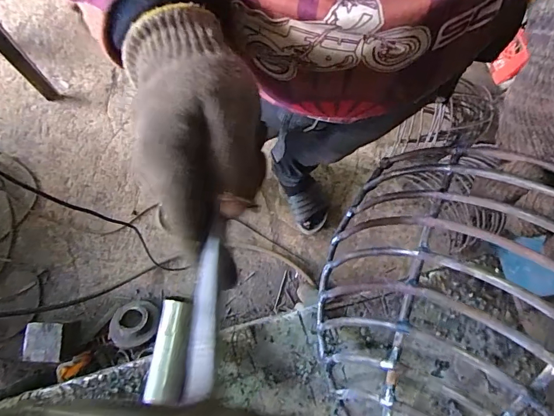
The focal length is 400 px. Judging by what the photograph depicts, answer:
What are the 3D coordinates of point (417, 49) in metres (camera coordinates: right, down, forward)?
(0.087, -0.098, 0.252)

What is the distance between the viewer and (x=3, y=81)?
4.021ft

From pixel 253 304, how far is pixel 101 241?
48.6cm

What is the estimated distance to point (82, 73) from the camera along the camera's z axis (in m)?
1.248

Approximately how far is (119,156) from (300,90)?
1.037 meters

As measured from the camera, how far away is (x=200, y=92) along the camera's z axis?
0.203m

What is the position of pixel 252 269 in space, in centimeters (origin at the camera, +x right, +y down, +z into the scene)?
(-7.3, 18.1, 116.5)

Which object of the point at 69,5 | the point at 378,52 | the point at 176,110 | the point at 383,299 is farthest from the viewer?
the point at 69,5

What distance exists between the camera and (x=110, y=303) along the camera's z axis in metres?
1.111

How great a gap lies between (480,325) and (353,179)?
98.5 centimetres

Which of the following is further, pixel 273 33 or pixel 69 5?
pixel 69 5

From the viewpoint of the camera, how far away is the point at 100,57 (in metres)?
1.249

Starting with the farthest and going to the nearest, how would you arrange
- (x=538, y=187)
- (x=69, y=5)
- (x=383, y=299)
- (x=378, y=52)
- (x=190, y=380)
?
(x=69, y=5) > (x=383, y=299) > (x=378, y=52) > (x=538, y=187) > (x=190, y=380)

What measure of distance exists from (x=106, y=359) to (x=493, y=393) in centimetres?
101.8

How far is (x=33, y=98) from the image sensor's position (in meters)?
1.230

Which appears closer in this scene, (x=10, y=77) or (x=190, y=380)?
(x=190, y=380)

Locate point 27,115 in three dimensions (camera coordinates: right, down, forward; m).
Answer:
(-0.793, -0.293, 1.222)

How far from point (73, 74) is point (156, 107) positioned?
124.7cm

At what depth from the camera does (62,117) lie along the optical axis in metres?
1.213

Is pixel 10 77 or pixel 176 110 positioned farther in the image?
pixel 10 77

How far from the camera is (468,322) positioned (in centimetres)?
27.8

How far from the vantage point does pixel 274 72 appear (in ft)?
0.960

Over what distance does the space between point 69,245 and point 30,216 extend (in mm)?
149
